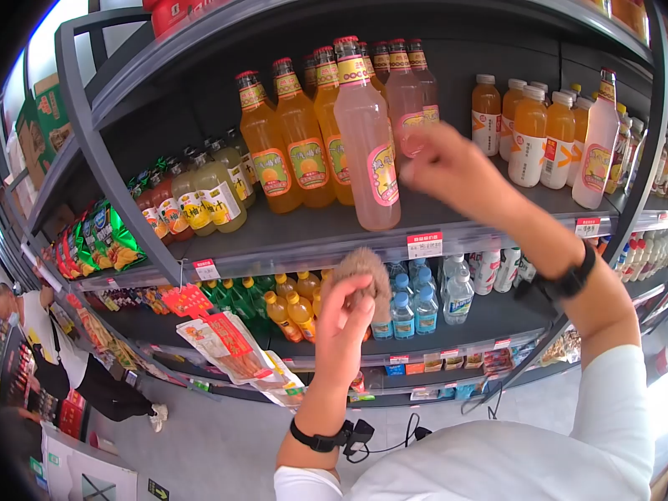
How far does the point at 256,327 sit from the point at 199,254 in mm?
480

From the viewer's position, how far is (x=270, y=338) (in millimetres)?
761

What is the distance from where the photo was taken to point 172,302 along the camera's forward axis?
442 mm

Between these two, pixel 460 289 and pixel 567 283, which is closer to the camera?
pixel 567 283

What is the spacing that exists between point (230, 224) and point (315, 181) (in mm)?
192

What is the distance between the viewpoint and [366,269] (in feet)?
0.913

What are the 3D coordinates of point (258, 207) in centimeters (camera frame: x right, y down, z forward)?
(-15.8, -9.0, 51.6)

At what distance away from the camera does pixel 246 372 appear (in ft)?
1.866

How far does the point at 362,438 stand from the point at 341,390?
0.109 m

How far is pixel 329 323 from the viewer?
272mm

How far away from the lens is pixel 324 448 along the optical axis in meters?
0.279

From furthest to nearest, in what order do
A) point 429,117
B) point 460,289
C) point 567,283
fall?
1. point 460,289
2. point 429,117
3. point 567,283

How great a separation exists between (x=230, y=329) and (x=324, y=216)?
321mm

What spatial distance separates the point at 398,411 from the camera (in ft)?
3.707

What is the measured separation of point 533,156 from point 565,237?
217 mm

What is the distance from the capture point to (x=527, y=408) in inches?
35.59

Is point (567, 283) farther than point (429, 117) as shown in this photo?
No

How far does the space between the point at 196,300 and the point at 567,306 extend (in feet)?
1.981

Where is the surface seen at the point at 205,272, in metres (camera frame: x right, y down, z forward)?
(-0.236, 0.038, 0.424)

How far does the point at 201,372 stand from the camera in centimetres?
113.1

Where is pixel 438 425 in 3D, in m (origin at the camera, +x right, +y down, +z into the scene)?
(0.553, 0.967, 1.084)

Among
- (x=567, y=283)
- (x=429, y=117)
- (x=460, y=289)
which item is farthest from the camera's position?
(x=460, y=289)
